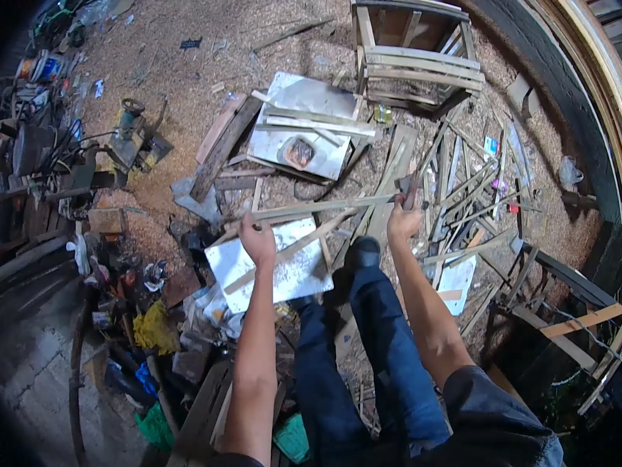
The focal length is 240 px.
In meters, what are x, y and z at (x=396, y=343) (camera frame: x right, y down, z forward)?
(0.222, 0.293, 0.557)

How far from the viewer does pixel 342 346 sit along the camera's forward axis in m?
1.128

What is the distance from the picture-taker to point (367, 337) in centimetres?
71.3

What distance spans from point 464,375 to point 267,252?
1.338 feet

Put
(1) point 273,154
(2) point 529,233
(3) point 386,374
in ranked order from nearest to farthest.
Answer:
(3) point 386,374 < (1) point 273,154 < (2) point 529,233

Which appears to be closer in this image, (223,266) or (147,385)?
(223,266)

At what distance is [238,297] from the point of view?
0.710 m

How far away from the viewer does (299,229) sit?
673mm

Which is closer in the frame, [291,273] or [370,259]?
[291,273]

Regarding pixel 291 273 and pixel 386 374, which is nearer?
pixel 386 374

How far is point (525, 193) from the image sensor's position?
922 millimetres

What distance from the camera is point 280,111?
70.8 cm

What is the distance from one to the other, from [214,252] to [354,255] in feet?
1.879

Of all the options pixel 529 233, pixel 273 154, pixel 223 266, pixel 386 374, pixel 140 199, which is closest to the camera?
pixel 386 374

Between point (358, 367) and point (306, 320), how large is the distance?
22.37 inches

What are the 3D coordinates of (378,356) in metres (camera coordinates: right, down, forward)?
(0.182, 0.342, 0.585)

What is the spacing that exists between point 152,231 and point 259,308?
0.954 meters

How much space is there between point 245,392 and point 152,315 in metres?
1.023

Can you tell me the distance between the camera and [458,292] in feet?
3.320

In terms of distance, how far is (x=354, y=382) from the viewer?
4.010ft

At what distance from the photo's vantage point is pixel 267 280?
44.2cm

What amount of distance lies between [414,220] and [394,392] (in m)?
0.407

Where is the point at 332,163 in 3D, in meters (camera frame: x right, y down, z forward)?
(0.067, -0.231, 0.765)
